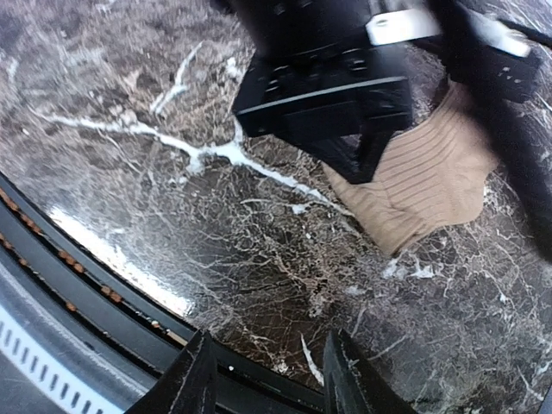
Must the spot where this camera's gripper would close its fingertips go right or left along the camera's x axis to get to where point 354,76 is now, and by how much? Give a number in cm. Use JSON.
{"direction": "right", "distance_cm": 2.8}

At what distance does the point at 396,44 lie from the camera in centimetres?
9.4

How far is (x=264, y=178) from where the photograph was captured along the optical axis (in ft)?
0.638

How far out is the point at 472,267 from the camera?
19.4 cm

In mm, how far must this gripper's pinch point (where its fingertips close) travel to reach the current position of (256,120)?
84

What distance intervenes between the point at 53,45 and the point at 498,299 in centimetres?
46.7

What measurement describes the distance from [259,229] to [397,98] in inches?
4.86

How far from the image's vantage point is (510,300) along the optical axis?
192 mm

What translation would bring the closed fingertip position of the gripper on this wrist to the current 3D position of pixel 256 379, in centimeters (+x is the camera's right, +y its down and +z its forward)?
(-0.8, 6.2, 7.9)

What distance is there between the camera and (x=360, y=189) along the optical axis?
0.603ft

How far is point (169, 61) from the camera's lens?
205 millimetres

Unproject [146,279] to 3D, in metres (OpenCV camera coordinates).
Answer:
(-0.080, 0.048, 0.179)

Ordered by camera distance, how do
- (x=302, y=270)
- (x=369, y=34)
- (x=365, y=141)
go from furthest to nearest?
(x=302, y=270)
(x=365, y=141)
(x=369, y=34)

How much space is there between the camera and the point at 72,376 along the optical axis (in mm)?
159

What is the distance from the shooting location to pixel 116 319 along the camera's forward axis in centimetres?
17.3

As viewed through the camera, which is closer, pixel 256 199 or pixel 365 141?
pixel 365 141

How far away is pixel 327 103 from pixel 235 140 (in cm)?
11.3

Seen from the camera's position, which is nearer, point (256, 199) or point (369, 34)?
point (369, 34)

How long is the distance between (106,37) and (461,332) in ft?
1.275

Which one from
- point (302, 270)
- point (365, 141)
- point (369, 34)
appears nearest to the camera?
point (369, 34)

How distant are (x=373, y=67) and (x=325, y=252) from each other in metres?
0.126

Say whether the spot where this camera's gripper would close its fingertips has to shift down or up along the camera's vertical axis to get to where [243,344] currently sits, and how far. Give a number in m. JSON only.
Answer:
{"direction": "down", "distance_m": 0.036}

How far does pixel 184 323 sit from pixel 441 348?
0.190 meters

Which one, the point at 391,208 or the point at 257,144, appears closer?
the point at 391,208

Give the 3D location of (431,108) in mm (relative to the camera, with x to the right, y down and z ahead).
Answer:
(137, -83, 213)

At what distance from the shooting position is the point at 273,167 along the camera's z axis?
0.196 m

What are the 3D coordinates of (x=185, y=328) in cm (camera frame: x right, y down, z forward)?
(-5.4, 7.8, 17.5)
